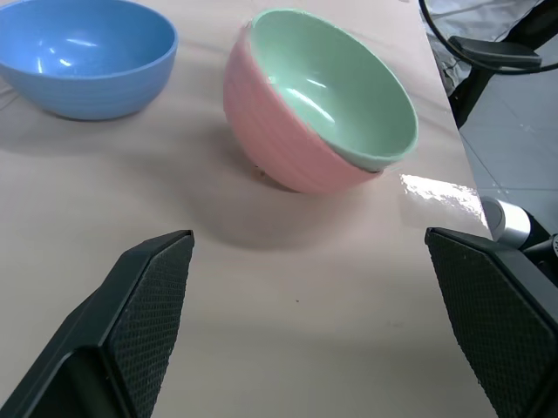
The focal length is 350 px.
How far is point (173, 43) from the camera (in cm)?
25.5
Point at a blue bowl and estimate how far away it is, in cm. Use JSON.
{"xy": [91, 60], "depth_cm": 28.7}
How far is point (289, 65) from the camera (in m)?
0.269
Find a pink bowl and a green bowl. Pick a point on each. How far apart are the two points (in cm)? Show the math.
Pink bowl: pixel (277, 141), depth: about 19.0 cm
Green bowl: pixel (328, 77), depth: about 27.9 cm
Difference across the image: about 8.1 cm
Depth difference = 27.9 - 19.0 = 8.9 cm
Straight-line distance = sqrt(difference across the image^2 + depth difference^2) = sqrt(8.1^2 + 8.9^2) = 12.0 cm
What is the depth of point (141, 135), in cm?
25.8
